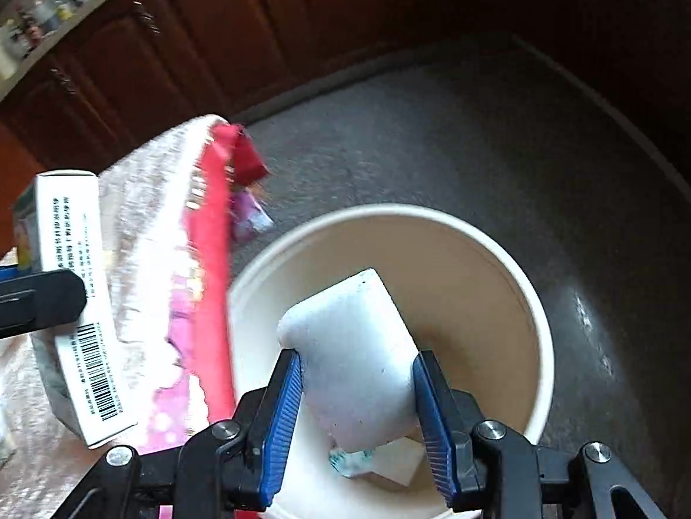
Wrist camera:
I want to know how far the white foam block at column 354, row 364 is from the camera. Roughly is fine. around 4 inches
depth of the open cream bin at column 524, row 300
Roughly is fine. around 9 inches
